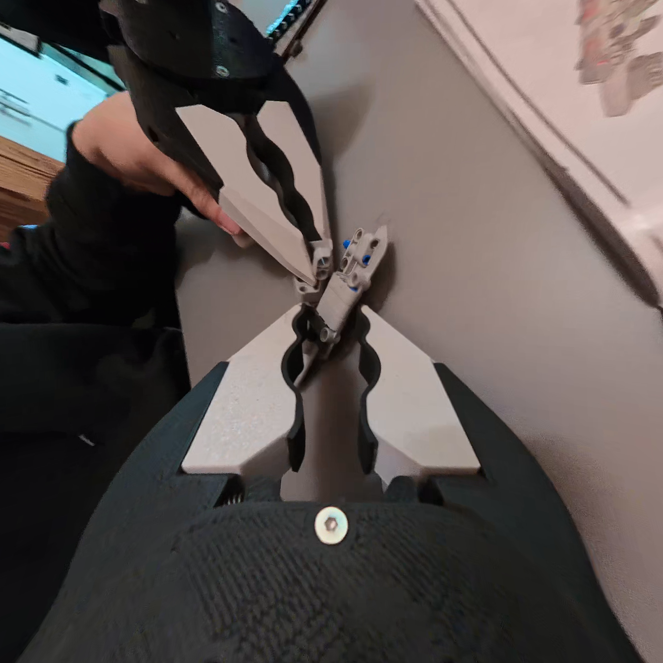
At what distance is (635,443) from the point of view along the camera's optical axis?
0.088m

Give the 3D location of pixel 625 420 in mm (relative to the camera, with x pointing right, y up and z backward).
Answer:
(95, -29, -90)

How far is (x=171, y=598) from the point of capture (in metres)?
0.041

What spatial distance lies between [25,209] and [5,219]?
1.84 inches

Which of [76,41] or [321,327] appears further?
[76,41]

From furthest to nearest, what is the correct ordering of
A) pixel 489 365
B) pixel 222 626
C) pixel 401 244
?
pixel 401 244 > pixel 489 365 > pixel 222 626

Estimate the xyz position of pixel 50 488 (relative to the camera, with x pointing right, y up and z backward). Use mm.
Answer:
(-199, -111, -198)

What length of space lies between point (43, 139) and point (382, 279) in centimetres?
431.2

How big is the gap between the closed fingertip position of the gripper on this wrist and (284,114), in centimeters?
11.1

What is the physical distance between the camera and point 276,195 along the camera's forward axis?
0.143m

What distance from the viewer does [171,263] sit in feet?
1.072

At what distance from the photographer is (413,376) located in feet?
0.288

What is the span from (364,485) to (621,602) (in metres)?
0.092

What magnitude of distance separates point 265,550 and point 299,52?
30.6 cm

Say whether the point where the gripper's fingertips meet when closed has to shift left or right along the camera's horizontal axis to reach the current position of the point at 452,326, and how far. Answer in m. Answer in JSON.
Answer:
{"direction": "right", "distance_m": 0.055}

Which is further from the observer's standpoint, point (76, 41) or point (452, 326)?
point (76, 41)

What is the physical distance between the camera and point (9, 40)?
1148mm

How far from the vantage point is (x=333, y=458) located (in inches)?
6.18

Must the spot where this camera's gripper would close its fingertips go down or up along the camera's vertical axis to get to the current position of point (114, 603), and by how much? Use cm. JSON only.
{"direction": "down", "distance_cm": 5.4}

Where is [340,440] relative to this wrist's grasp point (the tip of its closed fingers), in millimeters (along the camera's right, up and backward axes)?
(5, -75, -3)

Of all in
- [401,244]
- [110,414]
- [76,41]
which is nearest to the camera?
[401,244]

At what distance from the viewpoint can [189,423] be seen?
2.84 inches

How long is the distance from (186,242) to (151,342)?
0.382 feet

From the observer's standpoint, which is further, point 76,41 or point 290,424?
point 76,41

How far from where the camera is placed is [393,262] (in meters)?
0.148

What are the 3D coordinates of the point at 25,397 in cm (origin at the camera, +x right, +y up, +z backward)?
(-24.1, -5.2, -22.0)

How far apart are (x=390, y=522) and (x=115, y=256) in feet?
1.093
